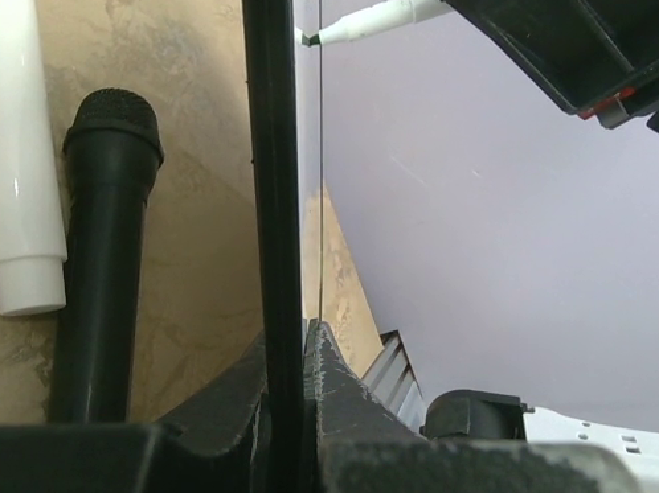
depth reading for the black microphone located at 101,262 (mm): 237
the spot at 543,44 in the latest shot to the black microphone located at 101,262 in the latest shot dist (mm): 202
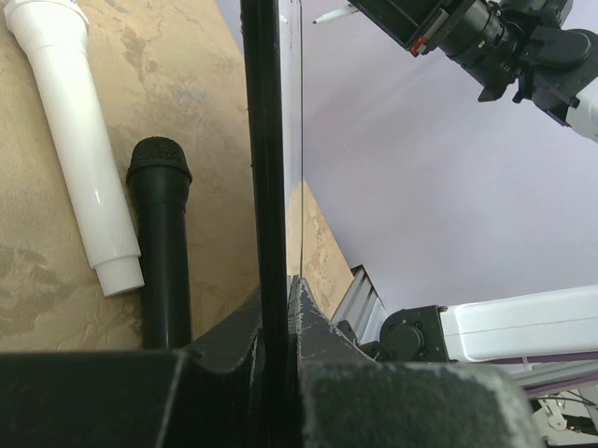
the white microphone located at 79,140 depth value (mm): 237
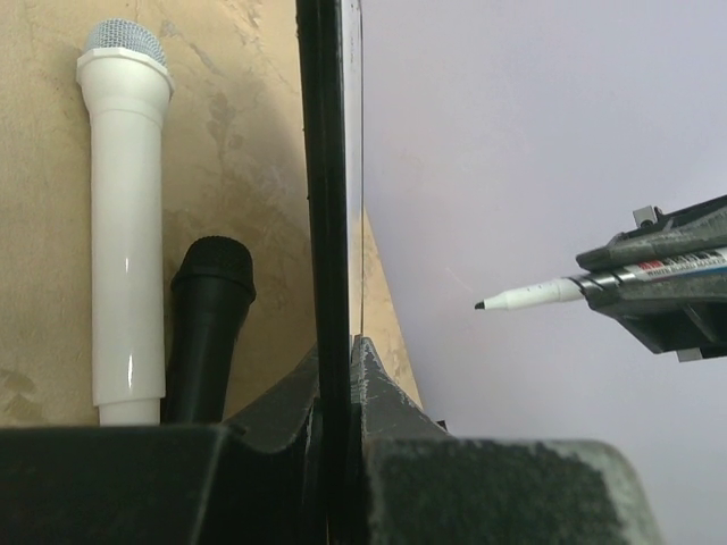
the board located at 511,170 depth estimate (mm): 609
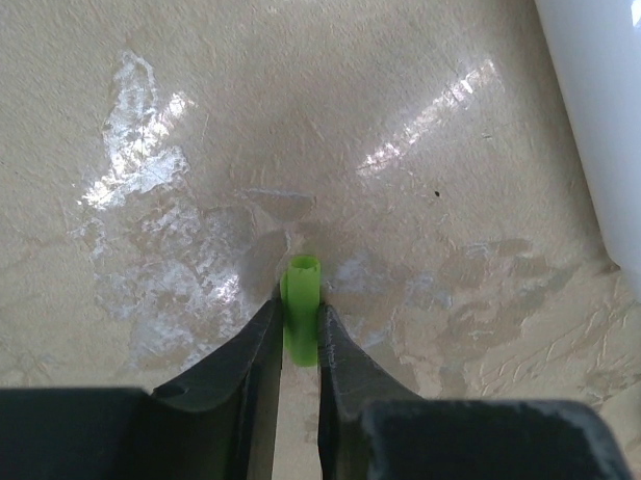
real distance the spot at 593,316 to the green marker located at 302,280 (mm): 119
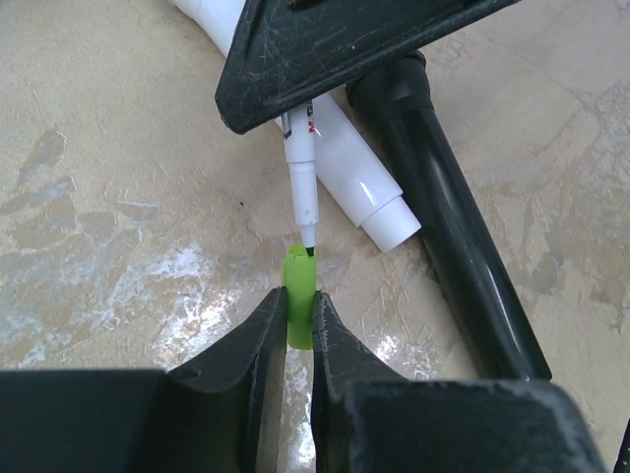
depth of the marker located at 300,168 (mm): 121
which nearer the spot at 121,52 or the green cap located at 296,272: green cap located at 296,272
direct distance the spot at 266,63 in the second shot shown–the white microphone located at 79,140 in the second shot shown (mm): 224
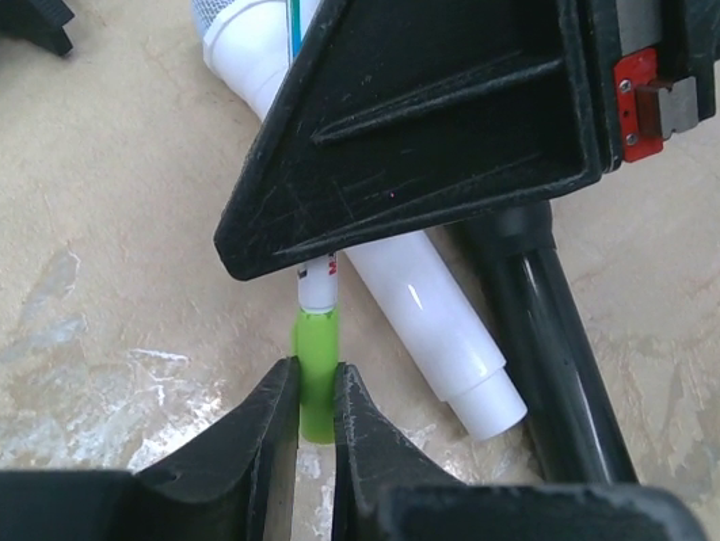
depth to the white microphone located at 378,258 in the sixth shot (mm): 214
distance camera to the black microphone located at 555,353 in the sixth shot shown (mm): 209
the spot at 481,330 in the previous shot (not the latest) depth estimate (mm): 188
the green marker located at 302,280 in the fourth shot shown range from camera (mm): 137
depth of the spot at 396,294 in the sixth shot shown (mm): 212
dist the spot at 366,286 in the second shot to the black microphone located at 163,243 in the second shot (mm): 484
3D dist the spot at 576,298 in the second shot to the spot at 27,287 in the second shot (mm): 417
